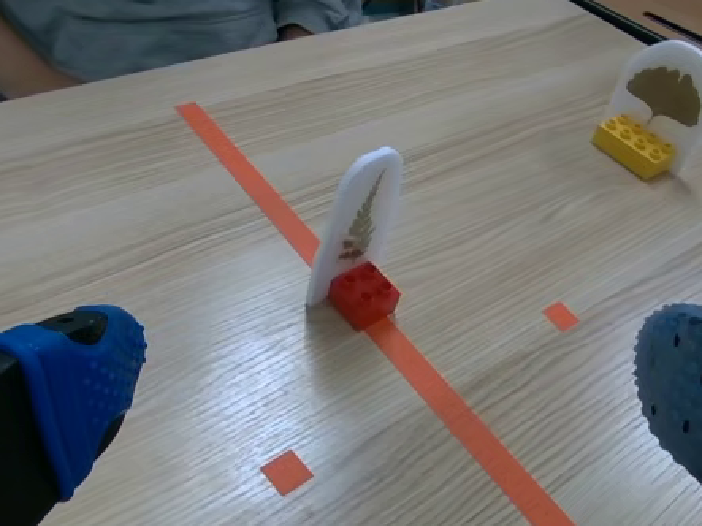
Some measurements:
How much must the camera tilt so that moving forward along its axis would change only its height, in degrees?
~44°
